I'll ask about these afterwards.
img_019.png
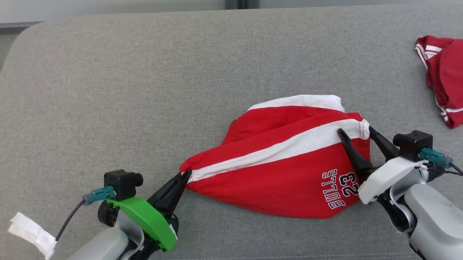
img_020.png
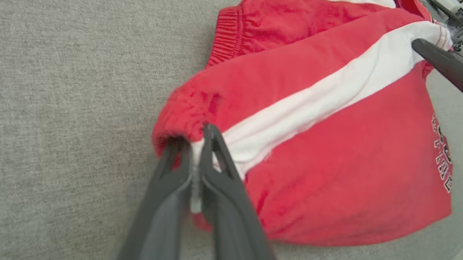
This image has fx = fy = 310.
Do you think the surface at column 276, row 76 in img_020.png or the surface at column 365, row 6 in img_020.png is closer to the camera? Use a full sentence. Measured from the camera, the closer of the surface at column 276, row 76 in img_020.png and the surface at column 365, row 6 in img_020.png is the surface at column 276, row 76 in img_020.png.
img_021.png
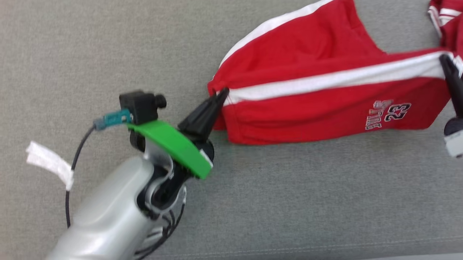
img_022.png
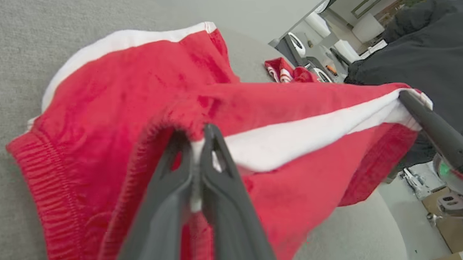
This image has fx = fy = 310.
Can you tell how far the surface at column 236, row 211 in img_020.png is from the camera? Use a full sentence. The range from the camera to the surface at column 236, row 211 in img_020.png is 7.3 centimetres.
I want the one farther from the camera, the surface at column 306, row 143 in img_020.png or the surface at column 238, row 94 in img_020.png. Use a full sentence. Of the surface at column 306, row 143 in img_020.png and the surface at column 238, row 94 in img_020.png, the more distant from the viewpoint is the surface at column 306, row 143 in img_020.png.
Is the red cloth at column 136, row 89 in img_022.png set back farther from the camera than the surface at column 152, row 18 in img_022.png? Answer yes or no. no
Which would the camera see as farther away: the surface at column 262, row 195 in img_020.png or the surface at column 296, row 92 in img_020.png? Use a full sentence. Out of the surface at column 262, row 195 in img_020.png and the surface at column 296, row 92 in img_020.png, the one further from the camera is the surface at column 296, row 92 in img_020.png.
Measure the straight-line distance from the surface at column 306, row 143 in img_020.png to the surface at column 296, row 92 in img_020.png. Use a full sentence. The Euclidean distance from the surface at column 306, row 143 in img_020.png to the surface at column 296, row 92 in img_020.png measures 2.7 centimetres.
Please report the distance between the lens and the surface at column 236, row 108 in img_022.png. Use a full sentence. The distance from the camera to the surface at column 236, row 108 in img_022.png is 14.1 centimetres.
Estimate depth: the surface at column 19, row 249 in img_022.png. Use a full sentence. The z-distance from the camera to the surface at column 19, row 249 in img_022.png is 12.9 centimetres.
